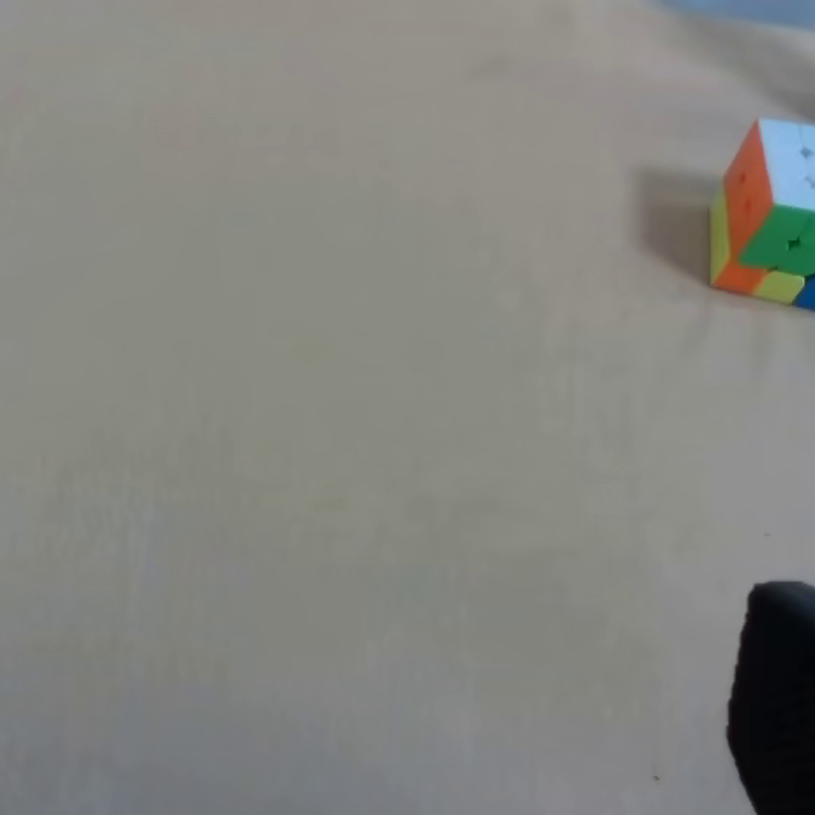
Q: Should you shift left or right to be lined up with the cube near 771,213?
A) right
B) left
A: A
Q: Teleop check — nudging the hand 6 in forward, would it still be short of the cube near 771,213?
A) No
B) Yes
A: B
